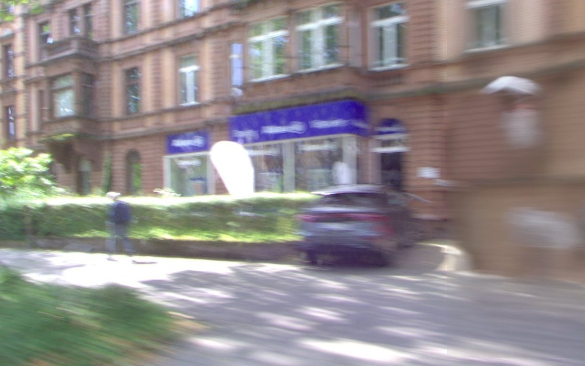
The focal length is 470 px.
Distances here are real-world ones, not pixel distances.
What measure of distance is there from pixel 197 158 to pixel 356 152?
8014 mm

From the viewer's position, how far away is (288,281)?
837cm

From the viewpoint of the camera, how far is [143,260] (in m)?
11.7

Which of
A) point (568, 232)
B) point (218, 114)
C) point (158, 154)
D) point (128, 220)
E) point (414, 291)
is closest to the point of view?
point (414, 291)

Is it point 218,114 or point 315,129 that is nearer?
point 315,129

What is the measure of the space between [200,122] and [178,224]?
26.8 feet

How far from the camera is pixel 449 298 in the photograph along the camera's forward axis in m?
6.80

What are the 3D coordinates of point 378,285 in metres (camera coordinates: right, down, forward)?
(1.45, 1.66, 7.84)

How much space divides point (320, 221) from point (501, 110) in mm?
8582

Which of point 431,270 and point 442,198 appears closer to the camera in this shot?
point 431,270

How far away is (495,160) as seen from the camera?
15.0 m

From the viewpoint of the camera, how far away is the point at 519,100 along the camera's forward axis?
1413cm

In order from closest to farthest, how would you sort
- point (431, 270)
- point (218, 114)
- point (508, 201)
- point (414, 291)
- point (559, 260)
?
point (414, 291)
point (431, 270)
point (559, 260)
point (508, 201)
point (218, 114)

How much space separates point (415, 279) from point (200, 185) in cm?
1418

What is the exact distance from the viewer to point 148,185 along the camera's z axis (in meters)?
22.0

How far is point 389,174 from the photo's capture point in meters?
19.0

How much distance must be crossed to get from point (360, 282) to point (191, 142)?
558 inches

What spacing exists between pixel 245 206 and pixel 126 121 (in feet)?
46.0

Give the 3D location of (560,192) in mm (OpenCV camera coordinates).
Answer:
(7654, 252, 13478)

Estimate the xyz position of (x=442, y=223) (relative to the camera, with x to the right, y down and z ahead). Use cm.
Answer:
(478, 126, 1495)

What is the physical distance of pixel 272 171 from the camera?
1713cm

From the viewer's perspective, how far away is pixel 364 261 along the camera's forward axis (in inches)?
415

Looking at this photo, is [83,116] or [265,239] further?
[83,116]
